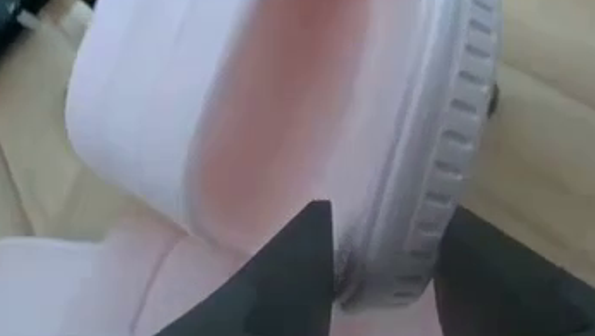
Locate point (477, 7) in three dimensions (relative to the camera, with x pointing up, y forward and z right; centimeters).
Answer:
(2.8, 9.3, 3.1)

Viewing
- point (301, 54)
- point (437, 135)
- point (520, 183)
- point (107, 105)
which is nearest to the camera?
point (437, 135)

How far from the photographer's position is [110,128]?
144mm

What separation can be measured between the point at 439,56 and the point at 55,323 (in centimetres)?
19.8

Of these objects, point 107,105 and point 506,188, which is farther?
point 506,188

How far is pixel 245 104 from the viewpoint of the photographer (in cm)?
12.0

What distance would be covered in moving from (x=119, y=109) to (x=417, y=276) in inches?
3.45

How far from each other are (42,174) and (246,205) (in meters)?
0.33

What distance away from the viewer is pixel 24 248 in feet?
0.84

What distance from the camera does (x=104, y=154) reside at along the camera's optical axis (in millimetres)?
149

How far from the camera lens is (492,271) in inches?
2.95

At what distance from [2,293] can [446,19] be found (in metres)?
0.23

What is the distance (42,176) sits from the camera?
41.1 centimetres

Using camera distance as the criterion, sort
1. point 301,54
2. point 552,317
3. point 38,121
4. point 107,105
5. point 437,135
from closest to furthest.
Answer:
point 552,317
point 437,135
point 301,54
point 107,105
point 38,121

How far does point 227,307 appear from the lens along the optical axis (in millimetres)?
66

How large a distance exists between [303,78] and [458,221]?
46 mm

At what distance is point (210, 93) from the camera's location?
118 millimetres

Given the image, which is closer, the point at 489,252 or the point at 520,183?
the point at 489,252

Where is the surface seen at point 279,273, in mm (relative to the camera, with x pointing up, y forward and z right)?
(-14, 75, -2)

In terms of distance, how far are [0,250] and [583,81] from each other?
0.27 metres

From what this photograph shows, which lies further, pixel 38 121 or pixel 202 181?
pixel 38 121

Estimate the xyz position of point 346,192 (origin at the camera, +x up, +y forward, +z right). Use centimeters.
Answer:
(-0.4, 9.6, 0.9)

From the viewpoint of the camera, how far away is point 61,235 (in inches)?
14.68
